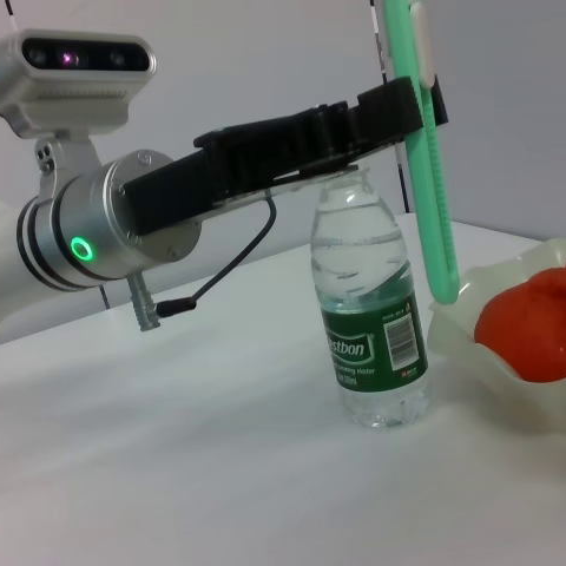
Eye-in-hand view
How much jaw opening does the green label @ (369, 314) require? About 5.6 cm.
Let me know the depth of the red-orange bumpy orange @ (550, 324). About 43.0 cm.
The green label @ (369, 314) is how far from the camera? About 41.8 cm.
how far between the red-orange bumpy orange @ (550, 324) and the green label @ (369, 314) About 11.0 cm.
